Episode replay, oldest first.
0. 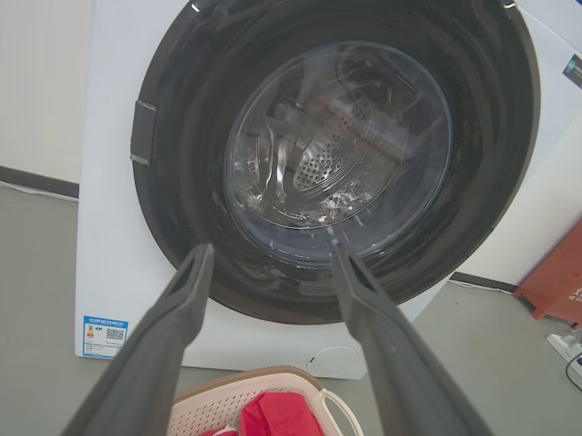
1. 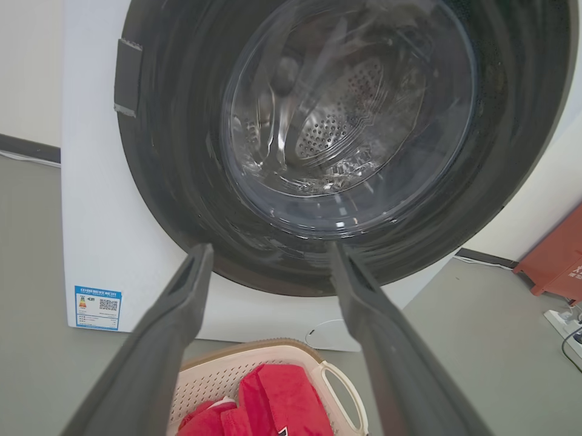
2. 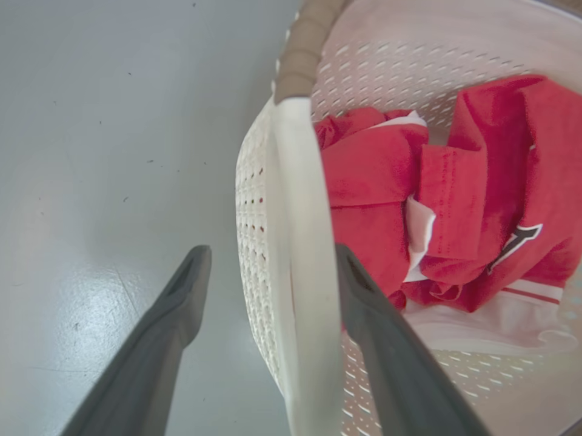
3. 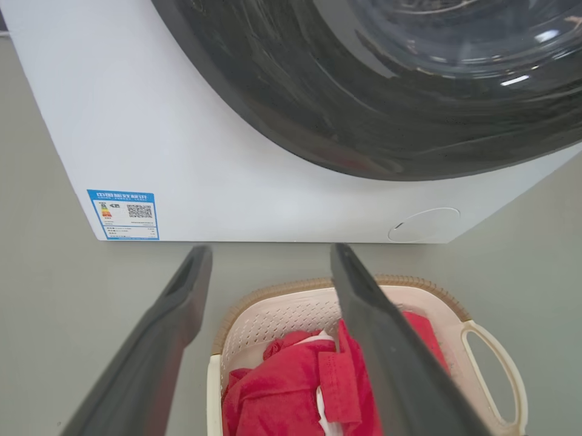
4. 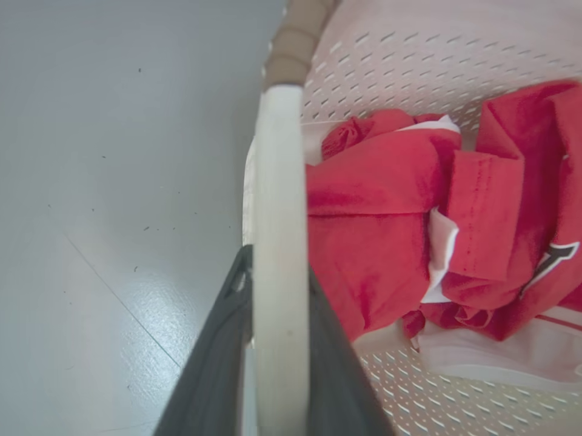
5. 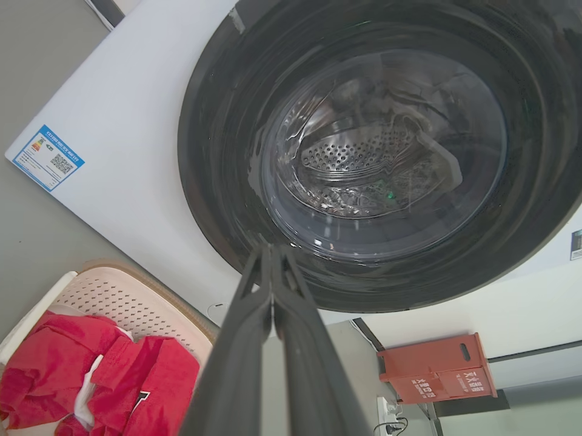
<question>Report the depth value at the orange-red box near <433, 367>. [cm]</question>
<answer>138.5 centimetres</answer>
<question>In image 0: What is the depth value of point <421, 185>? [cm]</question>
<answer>43.2 centimetres</answer>
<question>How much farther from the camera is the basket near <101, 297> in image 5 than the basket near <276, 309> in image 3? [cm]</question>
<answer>6.9 centimetres</answer>
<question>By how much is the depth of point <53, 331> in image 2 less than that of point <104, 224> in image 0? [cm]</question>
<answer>18.1 centimetres</answer>
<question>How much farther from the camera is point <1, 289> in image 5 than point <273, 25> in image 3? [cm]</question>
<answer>18.2 centimetres</answer>
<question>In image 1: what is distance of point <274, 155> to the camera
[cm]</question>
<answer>37.7 centimetres</answer>
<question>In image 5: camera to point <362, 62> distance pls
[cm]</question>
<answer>30.9 centimetres</answer>
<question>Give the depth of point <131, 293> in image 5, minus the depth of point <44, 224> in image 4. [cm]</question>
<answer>22.1 centimetres</answer>
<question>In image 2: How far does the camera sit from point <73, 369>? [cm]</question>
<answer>18.1 centimetres</answer>
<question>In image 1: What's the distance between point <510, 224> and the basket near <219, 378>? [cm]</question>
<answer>125.8 centimetres</answer>
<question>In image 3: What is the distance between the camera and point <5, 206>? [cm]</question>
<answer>39.5 centimetres</answer>
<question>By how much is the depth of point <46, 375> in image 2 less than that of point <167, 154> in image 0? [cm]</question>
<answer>13.4 centimetres</answer>
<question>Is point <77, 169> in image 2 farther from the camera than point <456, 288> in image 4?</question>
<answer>yes</answer>
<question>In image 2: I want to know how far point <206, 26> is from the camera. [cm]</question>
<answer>21.7 centimetres</answer>
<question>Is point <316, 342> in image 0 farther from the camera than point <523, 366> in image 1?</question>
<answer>no</answer>
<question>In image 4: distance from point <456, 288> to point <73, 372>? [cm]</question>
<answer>25.3 centimetres</answer>
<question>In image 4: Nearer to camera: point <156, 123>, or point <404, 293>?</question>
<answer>point <404, 293></answer>
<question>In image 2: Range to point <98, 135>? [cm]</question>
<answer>19.7 centimetres</answer>
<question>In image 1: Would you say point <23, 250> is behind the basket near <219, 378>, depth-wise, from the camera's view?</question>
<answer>yes</answer>
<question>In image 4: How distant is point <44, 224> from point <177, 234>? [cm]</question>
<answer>8.9 centimetres</answer>
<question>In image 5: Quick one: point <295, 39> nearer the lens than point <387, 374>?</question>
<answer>yes</answer>
